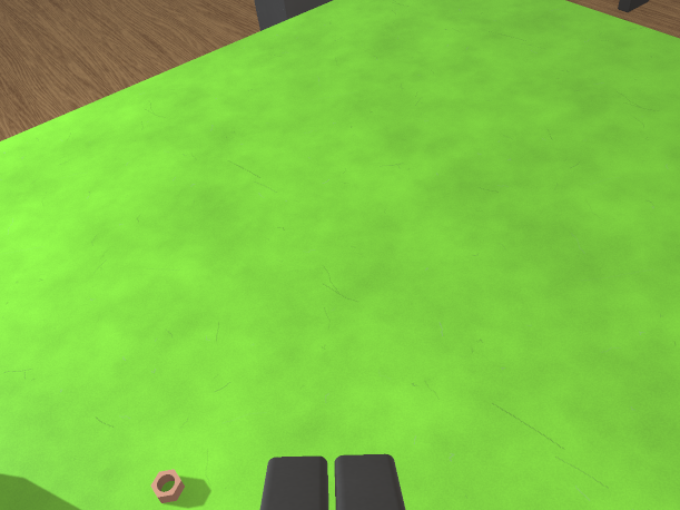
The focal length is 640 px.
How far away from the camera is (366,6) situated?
66.3cm

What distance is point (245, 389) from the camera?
343mm

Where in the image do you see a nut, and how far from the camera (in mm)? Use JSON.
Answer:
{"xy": [173, 491], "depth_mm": 299}

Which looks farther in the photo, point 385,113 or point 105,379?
point 385,113

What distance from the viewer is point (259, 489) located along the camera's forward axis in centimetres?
30.2

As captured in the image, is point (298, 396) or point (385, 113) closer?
point (298, 396)

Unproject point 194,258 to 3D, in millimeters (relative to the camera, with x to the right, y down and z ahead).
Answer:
(-96, 3, 420)

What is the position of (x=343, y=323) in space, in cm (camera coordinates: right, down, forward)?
(0.2, 3.9, 36.8)

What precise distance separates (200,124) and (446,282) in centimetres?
27.1

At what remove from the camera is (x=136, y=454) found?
0.322 meters

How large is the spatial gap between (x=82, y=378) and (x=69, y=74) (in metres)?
2.546

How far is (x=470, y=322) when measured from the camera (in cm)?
35.9

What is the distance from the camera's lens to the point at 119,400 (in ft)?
1.136

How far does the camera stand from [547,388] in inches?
12.78

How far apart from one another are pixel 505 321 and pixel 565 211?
101mm

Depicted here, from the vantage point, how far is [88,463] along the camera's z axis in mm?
321

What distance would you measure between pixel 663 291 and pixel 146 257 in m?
0.317

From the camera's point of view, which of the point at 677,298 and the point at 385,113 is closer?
the point at 677,298
